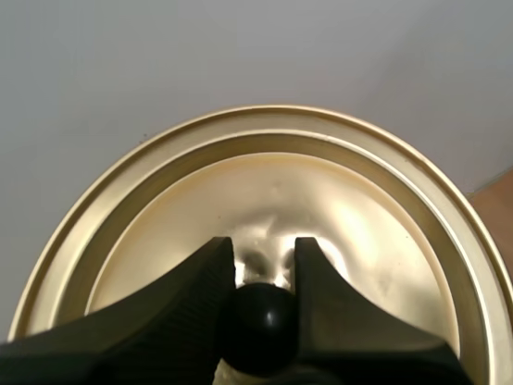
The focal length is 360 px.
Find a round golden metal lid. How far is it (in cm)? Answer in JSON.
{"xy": [264, 176], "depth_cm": 14.9}
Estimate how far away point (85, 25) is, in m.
0.191
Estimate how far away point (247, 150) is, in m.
0.150
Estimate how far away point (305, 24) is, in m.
0.255
